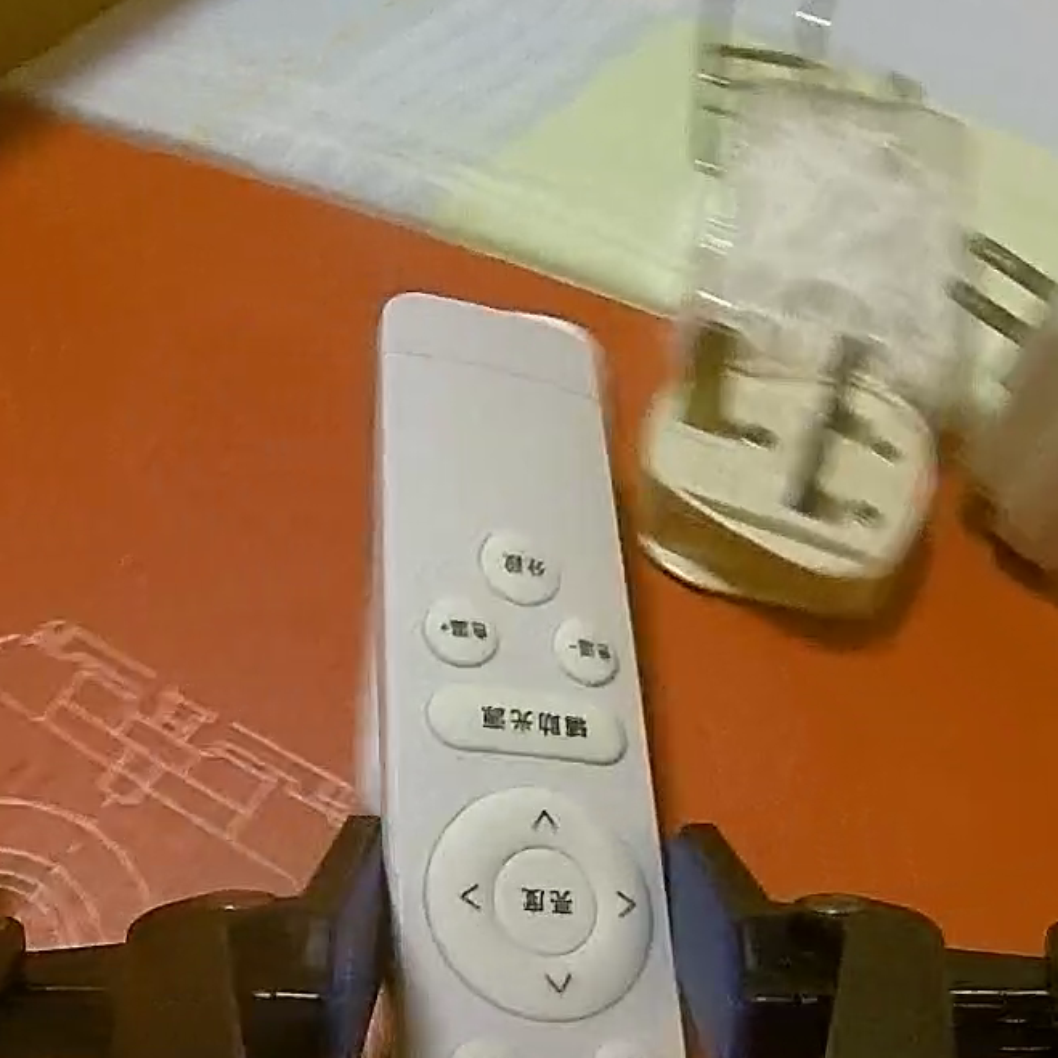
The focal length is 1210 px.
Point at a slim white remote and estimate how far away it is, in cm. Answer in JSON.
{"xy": [538, 1042], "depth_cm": 12.8}
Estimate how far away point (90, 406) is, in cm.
24.2
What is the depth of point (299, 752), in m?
0.194
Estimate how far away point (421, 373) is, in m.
0.221
